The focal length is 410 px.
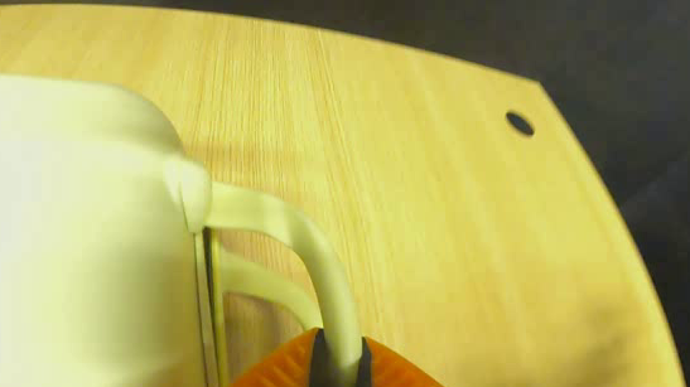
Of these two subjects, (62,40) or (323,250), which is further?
(62,40)

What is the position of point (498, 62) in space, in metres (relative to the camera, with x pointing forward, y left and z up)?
(0.620, -0.264, 0.252)

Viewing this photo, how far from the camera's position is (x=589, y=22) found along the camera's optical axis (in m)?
0.511

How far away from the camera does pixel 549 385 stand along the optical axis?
1.129 feet

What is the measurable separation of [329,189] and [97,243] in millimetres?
301

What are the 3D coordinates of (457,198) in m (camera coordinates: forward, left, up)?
(0.467, -0.134, -0.007)

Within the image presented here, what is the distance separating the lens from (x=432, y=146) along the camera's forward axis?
1.664 feet

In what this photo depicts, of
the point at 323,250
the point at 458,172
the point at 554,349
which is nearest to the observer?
the point at 323,250

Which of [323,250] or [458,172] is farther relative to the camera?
[458,172]

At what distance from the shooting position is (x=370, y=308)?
34.9 centimetres

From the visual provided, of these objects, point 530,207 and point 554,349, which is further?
point 530,207

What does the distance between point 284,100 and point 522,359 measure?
17.12 inches

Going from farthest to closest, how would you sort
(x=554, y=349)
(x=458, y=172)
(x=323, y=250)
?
(x=458, y=172)
(x=554, y=349)
(x=323, y=250)

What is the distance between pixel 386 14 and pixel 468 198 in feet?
1.002

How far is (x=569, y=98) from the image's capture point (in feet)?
2.318

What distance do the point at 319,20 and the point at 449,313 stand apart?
451mm

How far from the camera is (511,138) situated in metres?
0.575

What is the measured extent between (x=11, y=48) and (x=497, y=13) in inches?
27.11

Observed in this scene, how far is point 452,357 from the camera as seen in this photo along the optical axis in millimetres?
341

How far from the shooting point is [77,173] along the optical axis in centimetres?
13.3

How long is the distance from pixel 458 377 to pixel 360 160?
0.283m

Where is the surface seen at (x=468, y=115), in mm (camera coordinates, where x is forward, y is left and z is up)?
(573, -185, 132)

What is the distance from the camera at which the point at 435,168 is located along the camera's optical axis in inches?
19.17
